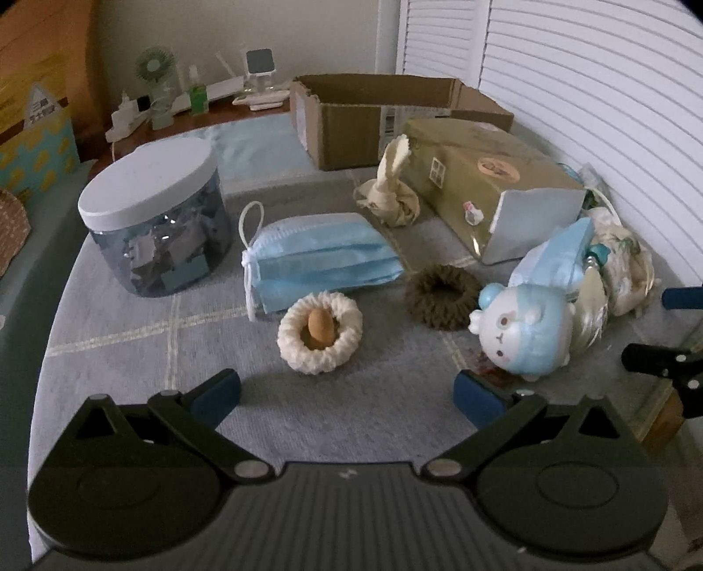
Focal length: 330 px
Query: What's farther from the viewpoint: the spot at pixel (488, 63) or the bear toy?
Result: The spot at pixel (488, 63) is deeper.
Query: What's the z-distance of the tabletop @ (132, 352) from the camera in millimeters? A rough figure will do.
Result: Close to 160 millimeters.
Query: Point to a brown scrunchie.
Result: (442, 297)
